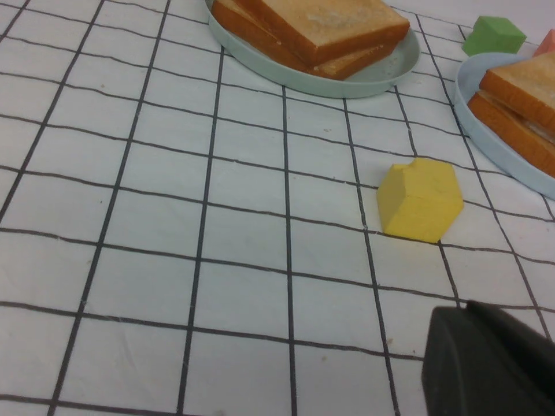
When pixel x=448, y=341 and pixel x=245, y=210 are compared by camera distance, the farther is pixel x=245, y=210.
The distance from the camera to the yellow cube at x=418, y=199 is 0.287 meters.
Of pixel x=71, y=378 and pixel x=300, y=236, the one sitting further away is pixel x=300, y=236.
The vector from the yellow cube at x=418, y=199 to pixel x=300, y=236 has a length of 0.067 meters.
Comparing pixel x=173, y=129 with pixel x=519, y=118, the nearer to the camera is pixel x=173, y=129.
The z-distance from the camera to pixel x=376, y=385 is 0.232 meters.
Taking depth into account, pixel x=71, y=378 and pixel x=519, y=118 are 0.360 meters apart.
